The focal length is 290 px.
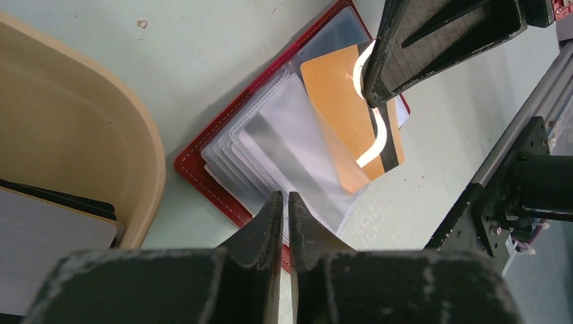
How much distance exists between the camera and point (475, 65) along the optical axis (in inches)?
11.78

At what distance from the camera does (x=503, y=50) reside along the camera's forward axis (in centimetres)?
33.4

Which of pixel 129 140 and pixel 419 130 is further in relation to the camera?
pixel 419 130

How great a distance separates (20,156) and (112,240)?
4.6 cm

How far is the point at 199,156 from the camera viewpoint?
144 mm

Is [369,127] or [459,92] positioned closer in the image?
[369,127]

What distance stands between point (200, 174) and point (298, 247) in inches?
3.21

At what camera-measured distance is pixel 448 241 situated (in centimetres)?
28.0

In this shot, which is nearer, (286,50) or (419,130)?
(286,50)

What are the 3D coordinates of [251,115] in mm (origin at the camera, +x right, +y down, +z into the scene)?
(-18, -24, 143)

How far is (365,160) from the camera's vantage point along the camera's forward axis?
0.187m

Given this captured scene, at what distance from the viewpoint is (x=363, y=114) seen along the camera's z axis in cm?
17.9

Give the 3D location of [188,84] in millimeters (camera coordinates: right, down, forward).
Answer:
(-50, -39, 144)

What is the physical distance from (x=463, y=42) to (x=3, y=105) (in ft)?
0.684

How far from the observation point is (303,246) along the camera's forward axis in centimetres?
7.9

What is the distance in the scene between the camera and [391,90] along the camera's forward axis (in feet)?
0.558

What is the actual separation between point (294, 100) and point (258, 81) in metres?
0.023

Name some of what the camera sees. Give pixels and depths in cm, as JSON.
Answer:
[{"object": "orange-gold card", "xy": [334, 94], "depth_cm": 16.9}]
